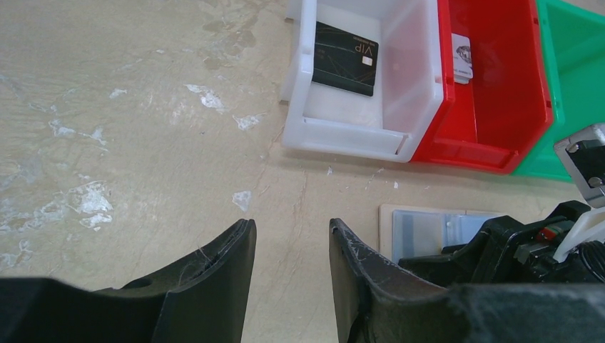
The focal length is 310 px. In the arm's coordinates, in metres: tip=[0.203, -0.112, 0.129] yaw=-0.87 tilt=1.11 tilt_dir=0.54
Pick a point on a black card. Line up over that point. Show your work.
Black card: pixel (345, 58)
Where the gripper would land: (255, 237)
Gap right in the image ≈ 0.081 m
Gap up in the image ≈ 0.179 m
Image right, in the arm's axes = (cos(yaw), sin(yaw)) = (cos(-0.87), sin(-0.87)) = (0.645, -0.764)
Image up, in the arm's axes = (-sin(yaw), cos(yaw)) = (0.764, 0.645)
Move = gap right * image right + gap up * image up = 0.081 * (0.645, -0.764) + 0.179 * (0.764, 0.645) = (0.189, 0.054) m
Target = tip + move = (0.203, -0.112) + (0.189, 0.054) = (0.392, -0.058) m
Length of the move = sqrt(0.189^2 + 0.054^2) = 0.197 m
Lined up already (within 0.02 m)? 0.197 >= 0.02, so no
